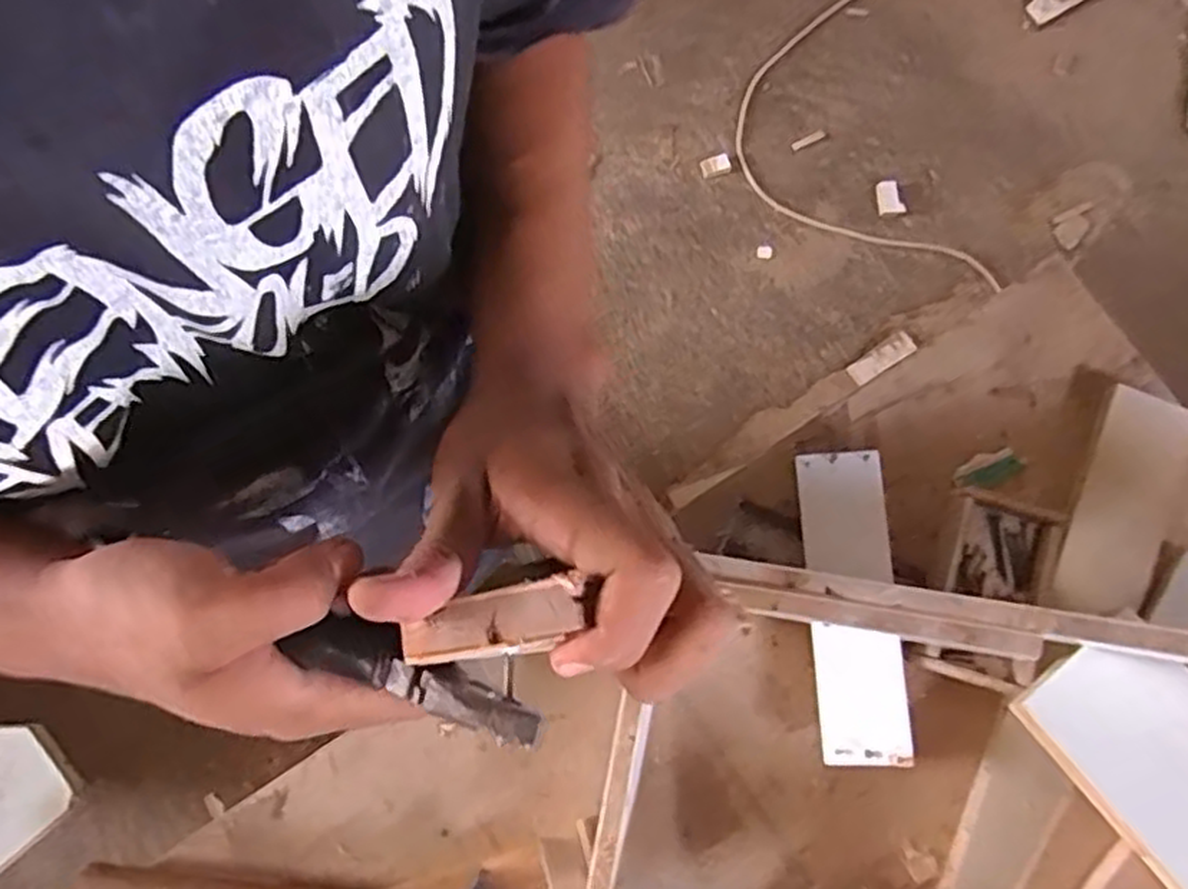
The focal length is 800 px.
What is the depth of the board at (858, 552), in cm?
63.3
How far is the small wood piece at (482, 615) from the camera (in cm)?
24.9
